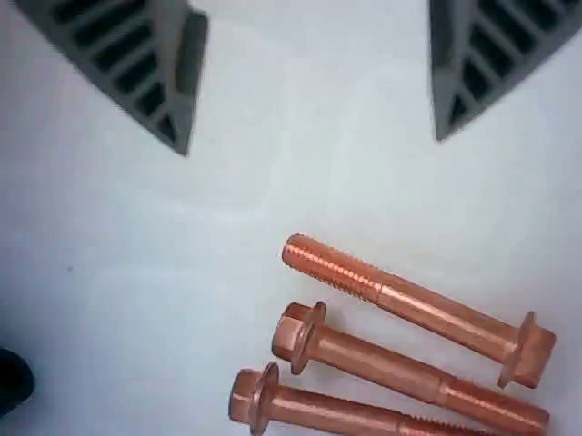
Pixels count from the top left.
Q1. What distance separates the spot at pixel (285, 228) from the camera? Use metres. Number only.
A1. 0.202

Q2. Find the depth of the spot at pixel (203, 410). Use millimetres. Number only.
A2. 203

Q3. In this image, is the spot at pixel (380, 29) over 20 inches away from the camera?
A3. no

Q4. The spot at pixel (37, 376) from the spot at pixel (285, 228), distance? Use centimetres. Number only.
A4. 13.9

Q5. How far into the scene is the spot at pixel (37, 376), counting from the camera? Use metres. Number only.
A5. 0.197

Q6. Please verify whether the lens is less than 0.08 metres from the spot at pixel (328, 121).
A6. no

